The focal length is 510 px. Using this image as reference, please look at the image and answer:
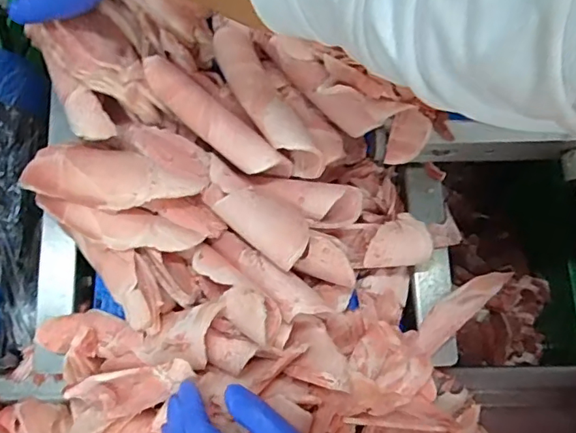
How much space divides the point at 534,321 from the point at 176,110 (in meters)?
0.88

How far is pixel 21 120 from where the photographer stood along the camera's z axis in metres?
0.57

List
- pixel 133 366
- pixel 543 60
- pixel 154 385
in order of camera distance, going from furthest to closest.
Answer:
1. pixel 133 366
2. pixel 154 385
3. pixel 543 60

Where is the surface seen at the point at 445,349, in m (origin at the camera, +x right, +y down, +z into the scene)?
(0.161, 0.137, 0.523)

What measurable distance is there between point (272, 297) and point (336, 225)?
10.8cm

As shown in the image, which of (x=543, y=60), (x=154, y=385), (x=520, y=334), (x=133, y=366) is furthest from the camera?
(x=520, y=334)

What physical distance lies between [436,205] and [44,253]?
0.65m

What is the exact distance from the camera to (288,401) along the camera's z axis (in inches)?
16.70

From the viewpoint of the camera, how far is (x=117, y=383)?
49.9cm

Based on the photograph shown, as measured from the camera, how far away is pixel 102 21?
1.807 feet

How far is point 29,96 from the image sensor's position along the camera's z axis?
0.58 m

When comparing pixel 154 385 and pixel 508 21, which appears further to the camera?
pixel 154 385

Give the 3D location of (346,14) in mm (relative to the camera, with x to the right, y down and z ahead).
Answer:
(34, -120, 315)

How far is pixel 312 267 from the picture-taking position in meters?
0.51

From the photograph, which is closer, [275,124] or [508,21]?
[508,21]

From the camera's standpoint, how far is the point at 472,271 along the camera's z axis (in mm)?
1024

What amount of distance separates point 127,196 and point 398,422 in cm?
34.7

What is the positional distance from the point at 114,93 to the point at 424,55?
358mm

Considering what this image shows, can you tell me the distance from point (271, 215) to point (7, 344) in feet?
1.08

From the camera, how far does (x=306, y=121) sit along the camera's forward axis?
1.809ft

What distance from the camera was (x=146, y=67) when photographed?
0.54 meters

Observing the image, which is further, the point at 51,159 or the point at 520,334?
the point at 520,334

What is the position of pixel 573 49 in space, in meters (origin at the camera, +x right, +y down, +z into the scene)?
(0.114, -0.067, 0.218)
